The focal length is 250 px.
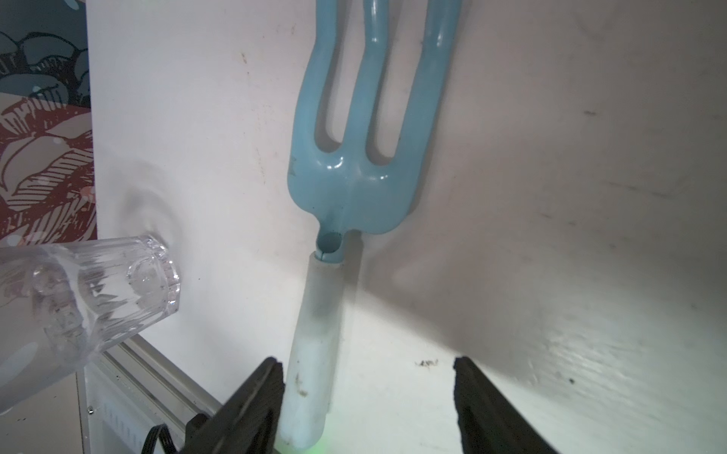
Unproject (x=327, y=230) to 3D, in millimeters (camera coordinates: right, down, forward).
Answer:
(-17, 2, 122)

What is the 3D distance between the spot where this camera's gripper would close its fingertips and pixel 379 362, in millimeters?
42

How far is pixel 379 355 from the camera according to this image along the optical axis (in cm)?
13.2

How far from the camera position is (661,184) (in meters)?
0.080

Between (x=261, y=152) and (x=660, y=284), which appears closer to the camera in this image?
(x=660, y=284)

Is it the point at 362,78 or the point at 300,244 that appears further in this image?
the point at 300,244

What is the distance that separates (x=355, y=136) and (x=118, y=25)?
209mm

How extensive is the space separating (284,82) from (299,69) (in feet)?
0.035

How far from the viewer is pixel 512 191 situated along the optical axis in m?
0.097

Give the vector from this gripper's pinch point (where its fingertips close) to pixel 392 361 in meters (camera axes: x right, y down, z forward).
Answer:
(0.015, 0.014, 0.034)

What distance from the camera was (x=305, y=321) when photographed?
0.125 meters

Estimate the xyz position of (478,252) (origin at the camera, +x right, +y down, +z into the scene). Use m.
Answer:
(0.048, 0.011, 0.105)

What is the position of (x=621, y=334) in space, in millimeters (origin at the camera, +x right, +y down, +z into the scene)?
(91, 36, 89)

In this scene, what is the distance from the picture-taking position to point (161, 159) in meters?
0.184

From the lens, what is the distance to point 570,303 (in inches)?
3.71

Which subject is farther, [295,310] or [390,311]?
[295,310]

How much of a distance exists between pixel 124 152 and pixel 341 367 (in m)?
0.228

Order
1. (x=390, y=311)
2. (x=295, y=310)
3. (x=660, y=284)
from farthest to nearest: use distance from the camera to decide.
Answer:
(x=295, y=310) → (x=390, y=311) → (x=660, y=284)

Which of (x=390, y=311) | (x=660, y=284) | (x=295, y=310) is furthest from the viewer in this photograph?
(x=295, y=310)

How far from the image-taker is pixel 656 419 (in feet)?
0.293

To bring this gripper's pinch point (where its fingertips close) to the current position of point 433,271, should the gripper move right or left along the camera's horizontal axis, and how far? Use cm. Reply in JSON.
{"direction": "right", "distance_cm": 3.1}

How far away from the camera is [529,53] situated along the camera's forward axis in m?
0.090

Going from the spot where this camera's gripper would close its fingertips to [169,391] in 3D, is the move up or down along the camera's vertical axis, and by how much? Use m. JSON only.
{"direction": "down", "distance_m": 0.086}

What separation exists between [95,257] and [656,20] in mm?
280

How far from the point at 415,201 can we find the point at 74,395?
47.0 cm

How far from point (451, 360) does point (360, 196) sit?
0.081 m

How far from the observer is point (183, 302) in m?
0.199
